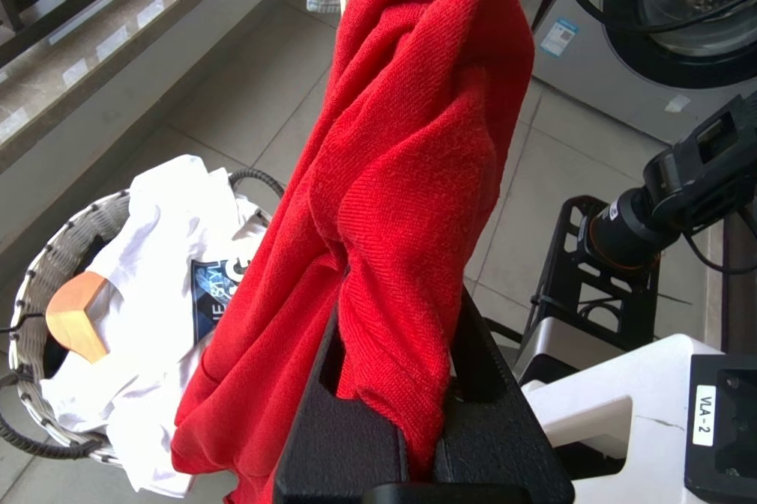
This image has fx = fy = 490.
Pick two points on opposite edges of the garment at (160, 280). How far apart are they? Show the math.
Real span ≈ 39.2 cm
Edges: (112, 446), (197, 157)
Apparent span = √((197 - 112)² + (446 - 157)²) = 301 px
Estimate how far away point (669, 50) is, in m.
1.163
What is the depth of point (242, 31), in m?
1.304
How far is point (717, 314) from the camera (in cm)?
125.5
